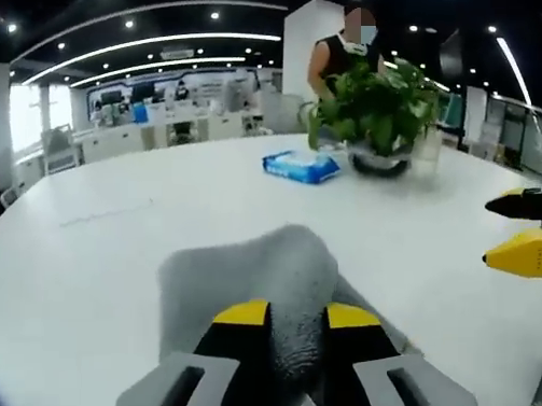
sensor-to-point (352, 39) distance:
1185mm
point (429, 107) vs point (153, 267) farther:
Point (429, 107)
Distance (point (239, 181), point (293, 163)):
132mm
point (239, 181) camera depth:
515mm
point (223, 237) depth:
311mm
